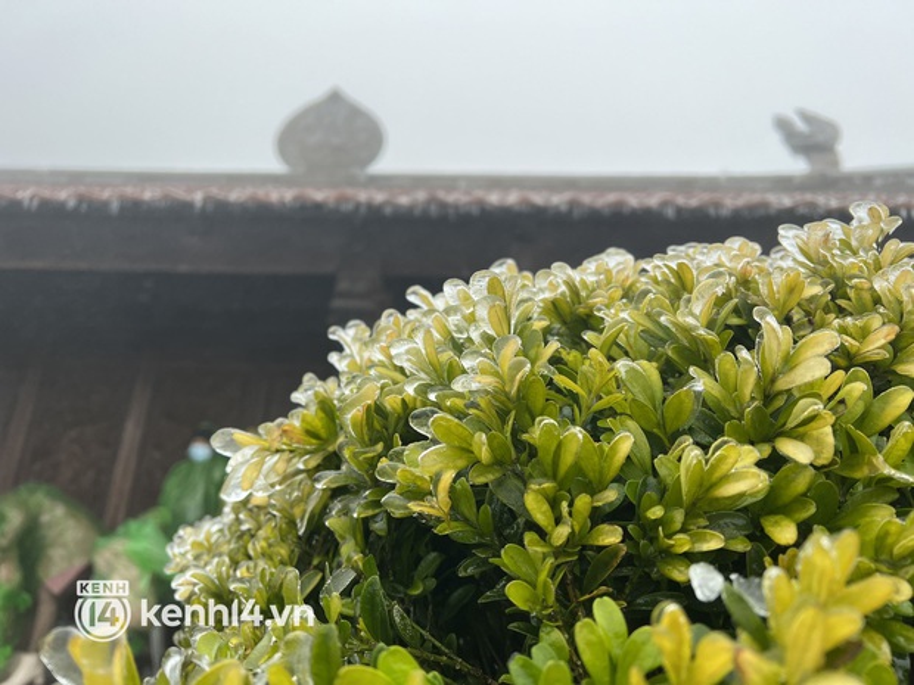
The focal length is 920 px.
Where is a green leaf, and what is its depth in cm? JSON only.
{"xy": [375, 610], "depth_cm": 30.4}
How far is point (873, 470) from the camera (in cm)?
30.0
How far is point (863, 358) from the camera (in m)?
0.320
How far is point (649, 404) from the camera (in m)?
0.310
